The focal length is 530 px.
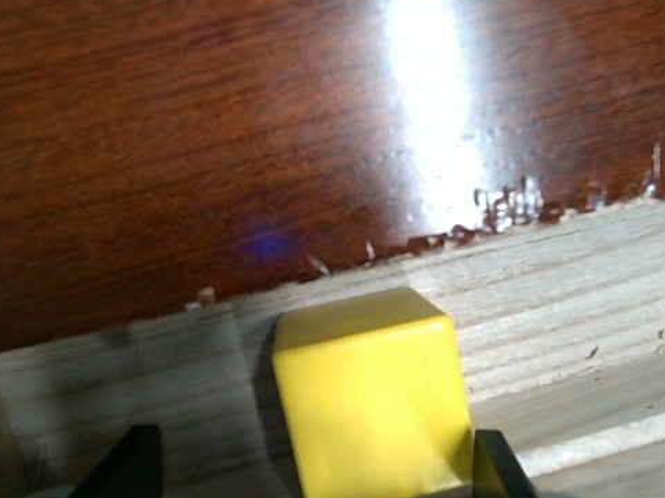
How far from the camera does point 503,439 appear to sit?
0.14 m

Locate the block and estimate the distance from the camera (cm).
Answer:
(368,406), 14.6 cm

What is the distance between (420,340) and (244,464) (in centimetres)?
8.9

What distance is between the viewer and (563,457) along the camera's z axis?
0.524 ft

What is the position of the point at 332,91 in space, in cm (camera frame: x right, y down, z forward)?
(0.0, -2.8, 9.6)

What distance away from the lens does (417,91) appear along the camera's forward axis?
3.82 inches

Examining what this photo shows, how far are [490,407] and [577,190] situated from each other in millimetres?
112

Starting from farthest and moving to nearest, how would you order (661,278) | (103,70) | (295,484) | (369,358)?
(661,278) → (295,484) → (369,358) → (103,70)

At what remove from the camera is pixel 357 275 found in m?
0.19

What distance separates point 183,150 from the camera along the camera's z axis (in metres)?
0.10

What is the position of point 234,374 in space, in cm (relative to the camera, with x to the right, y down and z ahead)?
(-3.4, 4.4, 18.9)

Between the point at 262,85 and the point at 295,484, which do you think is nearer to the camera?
the point at 262,85

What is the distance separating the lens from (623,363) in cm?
19.8

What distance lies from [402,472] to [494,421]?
0.161ft

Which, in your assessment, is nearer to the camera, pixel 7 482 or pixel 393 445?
pixel 393 445

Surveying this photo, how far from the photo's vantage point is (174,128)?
9.5 cm

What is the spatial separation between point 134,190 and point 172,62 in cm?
2.3

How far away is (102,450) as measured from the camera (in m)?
0.19
